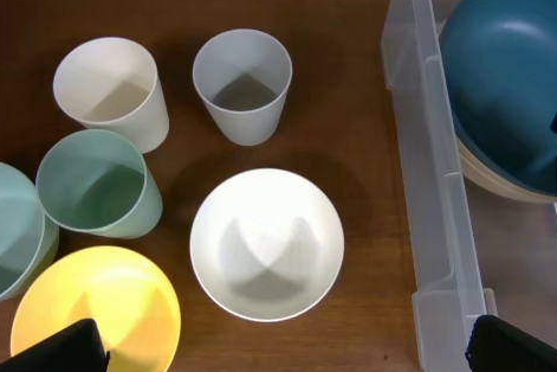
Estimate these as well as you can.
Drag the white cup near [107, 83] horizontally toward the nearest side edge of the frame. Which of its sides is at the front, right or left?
Left.
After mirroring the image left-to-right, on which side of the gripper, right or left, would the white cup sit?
Right.
